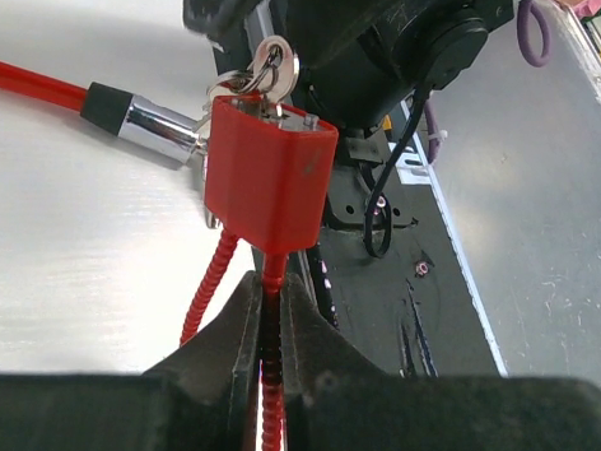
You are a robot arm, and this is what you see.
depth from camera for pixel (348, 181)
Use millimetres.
roughly 328 mm
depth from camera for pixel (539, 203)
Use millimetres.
roughly 460 mm
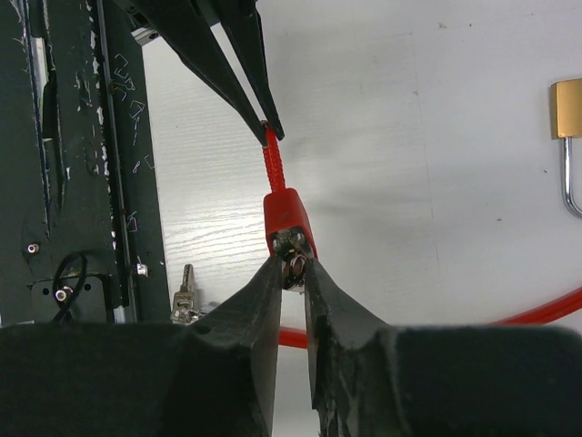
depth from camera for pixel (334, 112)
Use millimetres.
roughly 309 mm
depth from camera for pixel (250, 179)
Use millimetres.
roughly 314 mm
